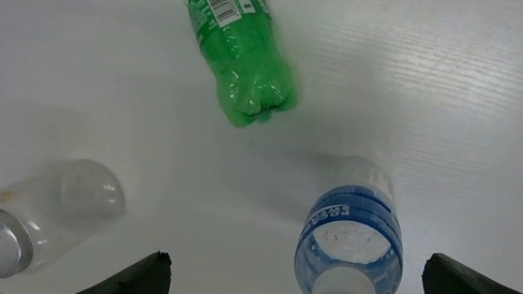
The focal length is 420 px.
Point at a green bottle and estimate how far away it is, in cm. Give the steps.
Pixel: (227, 6)
Endpoints: (198, 37), (269, 11)
Apparent span = sqrt((269 - 198)^2 + (37 - 11)^2) = 76 px
Actual span ≈ 5.7 cm
Distance from the camera = focal length * actual span / apparent span = 420 * 5.7 / 76 = 31.5 cm
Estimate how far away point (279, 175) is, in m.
0.390
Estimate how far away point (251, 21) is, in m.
0.302
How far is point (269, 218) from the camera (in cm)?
40.5
